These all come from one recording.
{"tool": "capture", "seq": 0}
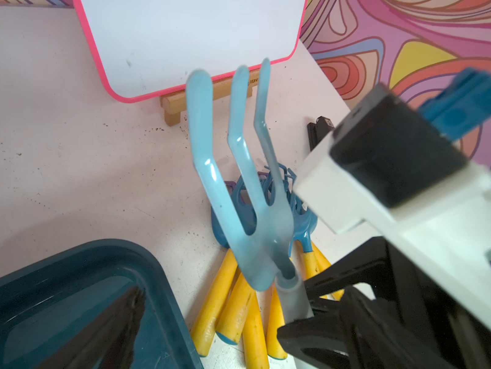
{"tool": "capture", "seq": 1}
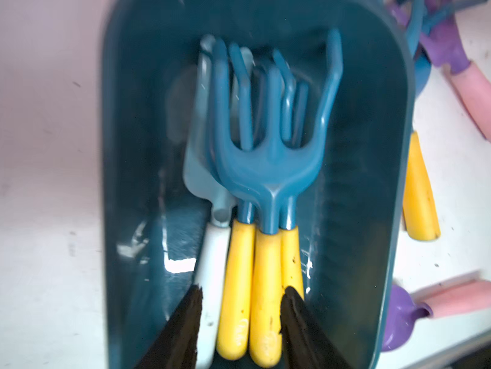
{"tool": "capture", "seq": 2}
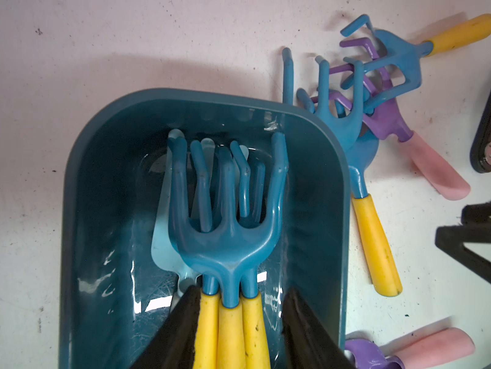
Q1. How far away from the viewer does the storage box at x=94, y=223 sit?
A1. 4.5 inches

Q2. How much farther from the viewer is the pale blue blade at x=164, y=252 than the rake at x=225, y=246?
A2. 0.9 inches

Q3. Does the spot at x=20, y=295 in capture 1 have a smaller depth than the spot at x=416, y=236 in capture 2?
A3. yep

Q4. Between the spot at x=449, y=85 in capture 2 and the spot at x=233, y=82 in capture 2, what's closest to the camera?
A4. the spot at x=233, y=82 in capture 2

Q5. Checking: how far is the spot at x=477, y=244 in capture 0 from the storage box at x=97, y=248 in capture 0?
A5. 8.9 inches

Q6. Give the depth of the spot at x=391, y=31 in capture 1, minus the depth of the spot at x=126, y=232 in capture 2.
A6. -1.8 inches

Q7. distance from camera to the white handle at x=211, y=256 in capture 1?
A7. 6.0 inches

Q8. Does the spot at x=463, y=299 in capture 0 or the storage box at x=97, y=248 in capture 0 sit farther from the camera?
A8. the storage box at x=97, y=248 in capture 0

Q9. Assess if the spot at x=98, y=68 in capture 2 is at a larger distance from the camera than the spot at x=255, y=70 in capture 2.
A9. nope

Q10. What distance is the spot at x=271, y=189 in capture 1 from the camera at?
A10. 5.2 inches

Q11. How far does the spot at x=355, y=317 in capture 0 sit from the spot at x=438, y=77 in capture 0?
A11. 21.9 inches

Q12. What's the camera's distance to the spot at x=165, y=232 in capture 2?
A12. 6.5 inches

